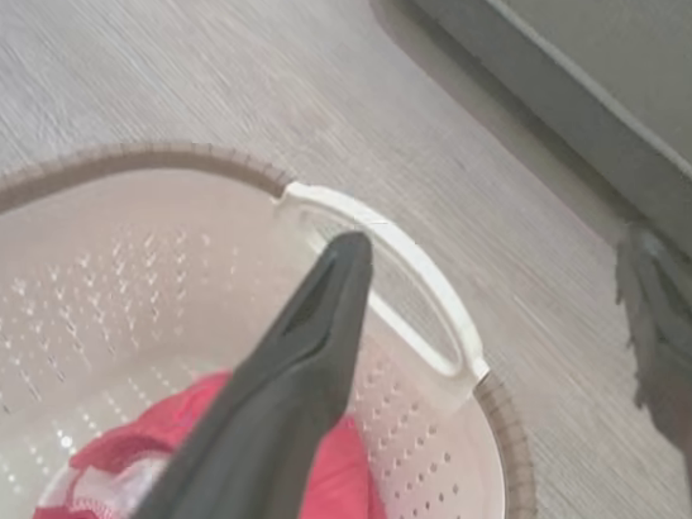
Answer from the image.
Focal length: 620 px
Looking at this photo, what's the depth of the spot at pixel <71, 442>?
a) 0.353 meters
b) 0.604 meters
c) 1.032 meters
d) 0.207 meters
a

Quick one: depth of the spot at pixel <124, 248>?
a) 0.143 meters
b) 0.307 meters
b

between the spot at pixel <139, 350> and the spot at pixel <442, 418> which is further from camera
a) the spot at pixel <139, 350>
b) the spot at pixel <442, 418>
a

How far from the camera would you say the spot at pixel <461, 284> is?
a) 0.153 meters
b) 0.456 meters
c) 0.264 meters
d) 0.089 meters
b

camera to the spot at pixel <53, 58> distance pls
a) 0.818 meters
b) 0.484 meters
b

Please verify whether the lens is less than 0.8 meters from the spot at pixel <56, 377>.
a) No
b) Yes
b

